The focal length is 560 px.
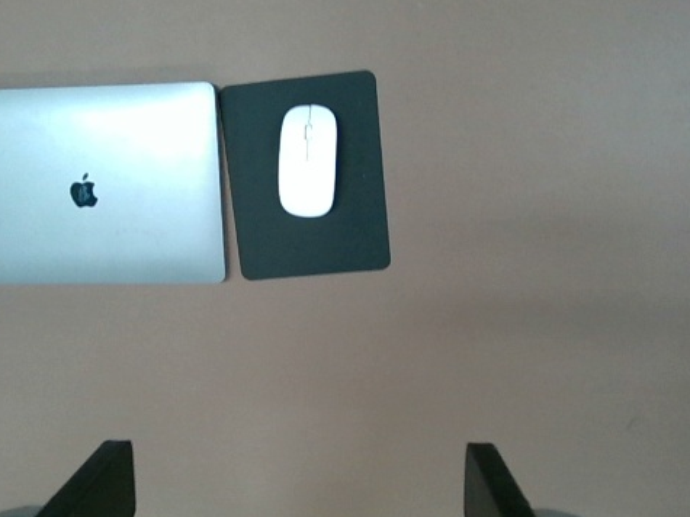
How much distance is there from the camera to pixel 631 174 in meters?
0.58

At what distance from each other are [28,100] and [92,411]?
1.174 feet

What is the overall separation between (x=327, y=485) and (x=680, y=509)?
1.336ft

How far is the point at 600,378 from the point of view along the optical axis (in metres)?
0.62

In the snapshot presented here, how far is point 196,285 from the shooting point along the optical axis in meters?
0.62

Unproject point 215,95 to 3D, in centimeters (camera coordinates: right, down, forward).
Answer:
(-13.3, -16.8, 57.6)

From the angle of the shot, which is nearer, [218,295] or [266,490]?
[218,295]

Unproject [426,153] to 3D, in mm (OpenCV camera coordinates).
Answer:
(84, -110, 588)

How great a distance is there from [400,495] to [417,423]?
0.09 m

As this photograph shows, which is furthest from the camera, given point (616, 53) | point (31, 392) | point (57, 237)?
point (31, 392)

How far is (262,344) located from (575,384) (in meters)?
0.35

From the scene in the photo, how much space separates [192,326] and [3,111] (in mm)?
307

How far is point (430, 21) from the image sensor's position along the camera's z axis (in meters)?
0.56

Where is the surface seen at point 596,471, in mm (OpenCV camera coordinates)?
(287, 243, 645)

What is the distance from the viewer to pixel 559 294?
60.9 cm

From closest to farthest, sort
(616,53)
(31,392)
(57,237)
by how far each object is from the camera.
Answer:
(616,53) < (57,237) < (31,392)

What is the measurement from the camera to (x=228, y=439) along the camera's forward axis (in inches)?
25.84

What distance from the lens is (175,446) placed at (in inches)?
26.01

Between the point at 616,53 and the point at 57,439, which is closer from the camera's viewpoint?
the point at 616,53

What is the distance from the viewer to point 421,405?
63.9cm

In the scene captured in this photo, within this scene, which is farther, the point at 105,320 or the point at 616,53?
the point at 105,320

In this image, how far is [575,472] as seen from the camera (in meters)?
0.65

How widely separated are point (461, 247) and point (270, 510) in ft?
1.26
